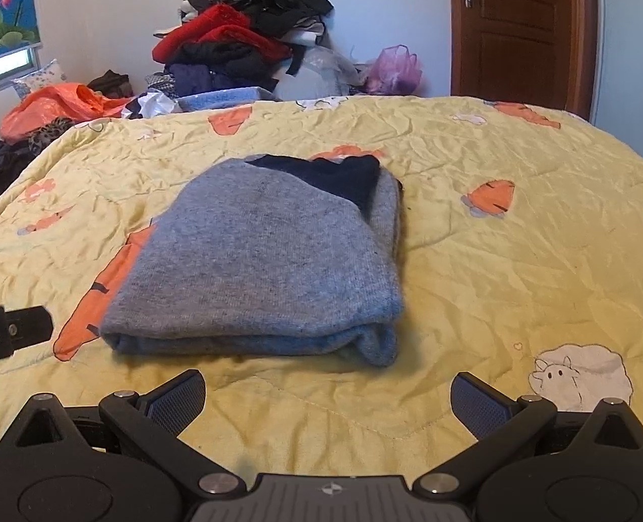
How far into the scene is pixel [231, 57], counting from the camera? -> 5.1 ft or so.
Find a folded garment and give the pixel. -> [264, 261]
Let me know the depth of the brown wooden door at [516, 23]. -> The camera is 5.9 ft from the brown wooden door at [516, 23].
